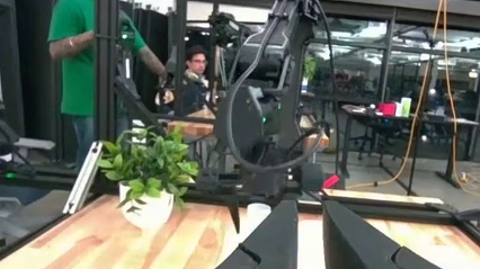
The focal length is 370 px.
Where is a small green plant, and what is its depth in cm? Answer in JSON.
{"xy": [143, 163], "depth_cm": 59.0}
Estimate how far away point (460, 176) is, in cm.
410.2
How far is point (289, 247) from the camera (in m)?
0.075
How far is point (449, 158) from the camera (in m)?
4.186
